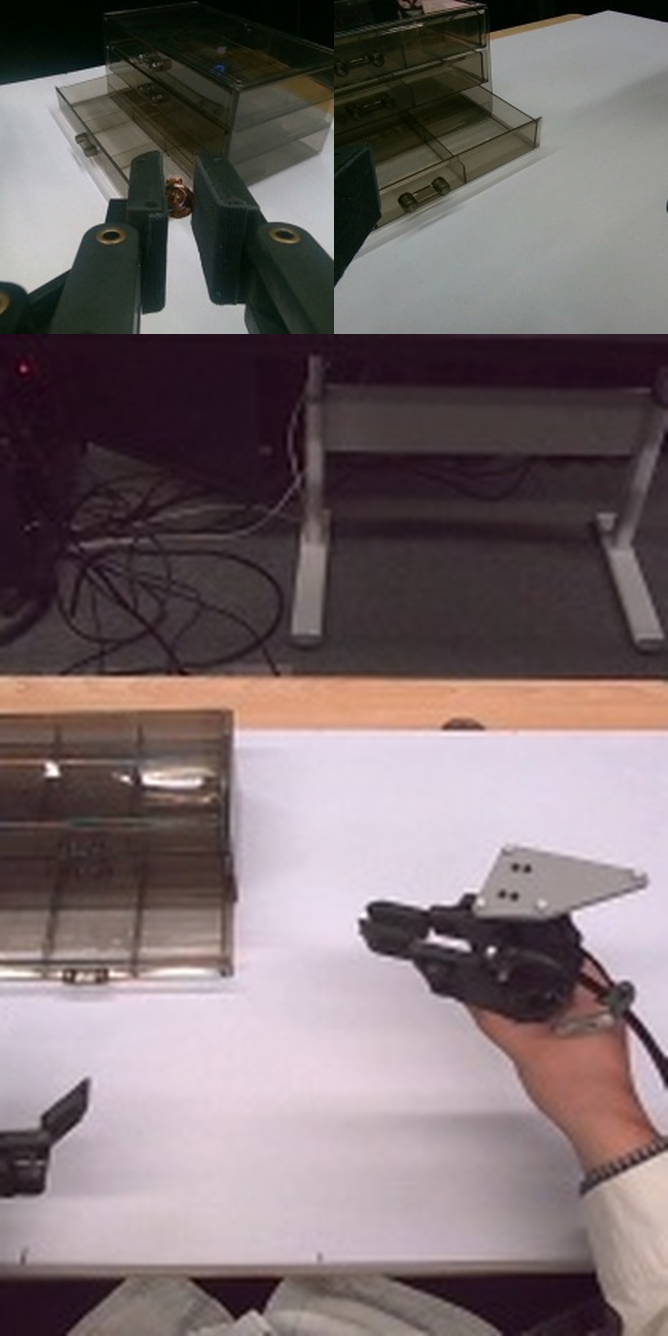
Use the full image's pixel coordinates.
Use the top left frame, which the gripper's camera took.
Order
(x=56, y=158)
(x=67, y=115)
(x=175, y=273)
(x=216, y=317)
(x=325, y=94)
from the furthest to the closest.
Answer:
(x=67, y=115), (x=56, y=158), (x=325, y=94), (x=175, y=273), (x=216, y=317)

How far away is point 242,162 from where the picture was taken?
11.74 inches

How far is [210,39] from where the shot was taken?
427mm

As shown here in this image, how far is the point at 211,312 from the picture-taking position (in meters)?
0.231

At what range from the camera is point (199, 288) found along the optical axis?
24.4 cm

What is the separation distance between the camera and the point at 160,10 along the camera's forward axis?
41.5cm

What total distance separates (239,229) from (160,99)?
0.924 feet

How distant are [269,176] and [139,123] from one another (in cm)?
15.3

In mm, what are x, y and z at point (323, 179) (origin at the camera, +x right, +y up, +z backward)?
(147, -12, -339)

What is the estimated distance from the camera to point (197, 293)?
241 millimetres

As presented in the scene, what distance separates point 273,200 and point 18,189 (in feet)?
0.760

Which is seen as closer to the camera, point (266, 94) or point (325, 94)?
point (266, 94)

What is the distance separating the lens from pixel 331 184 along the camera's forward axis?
1.097 ft

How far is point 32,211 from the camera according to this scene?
0.292 meters

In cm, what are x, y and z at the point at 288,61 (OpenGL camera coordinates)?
(12.0, 10.5, -35.3)

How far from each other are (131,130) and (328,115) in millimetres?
200

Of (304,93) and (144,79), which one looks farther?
(144,79)

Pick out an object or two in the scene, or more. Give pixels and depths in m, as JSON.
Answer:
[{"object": "drawer box", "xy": [225, 87], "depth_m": 0.256}]
